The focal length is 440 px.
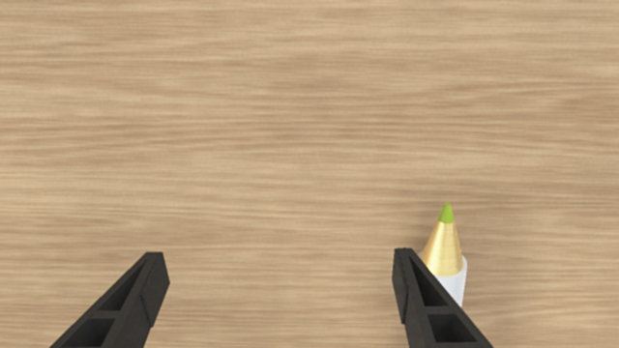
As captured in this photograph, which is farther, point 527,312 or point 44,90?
point 527,312

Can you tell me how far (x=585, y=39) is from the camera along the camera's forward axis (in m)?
0.12

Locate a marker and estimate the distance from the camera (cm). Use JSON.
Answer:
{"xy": [446, 255], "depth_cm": 13.9}

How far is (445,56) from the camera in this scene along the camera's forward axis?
0.12m

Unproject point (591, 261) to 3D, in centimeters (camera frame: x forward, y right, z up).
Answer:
(15.7, 10.1, -3.1)

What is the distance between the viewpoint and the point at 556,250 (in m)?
0.15

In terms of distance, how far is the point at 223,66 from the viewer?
4.81 inches

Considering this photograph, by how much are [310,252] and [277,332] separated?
4.4 cm

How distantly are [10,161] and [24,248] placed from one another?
0.04 meters

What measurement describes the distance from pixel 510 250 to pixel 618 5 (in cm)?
8.3

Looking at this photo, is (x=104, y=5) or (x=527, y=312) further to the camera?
(x=527, y=312)

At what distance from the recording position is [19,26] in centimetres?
11.7

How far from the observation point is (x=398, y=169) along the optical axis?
0.14 metres

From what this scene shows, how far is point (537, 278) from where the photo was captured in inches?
6.37

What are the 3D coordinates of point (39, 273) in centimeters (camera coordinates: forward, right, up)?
(16.2, -10.0, -3.7)

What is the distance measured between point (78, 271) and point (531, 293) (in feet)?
0.55

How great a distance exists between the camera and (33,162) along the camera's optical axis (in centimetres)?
13.8

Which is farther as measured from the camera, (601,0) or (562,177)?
(562,177)
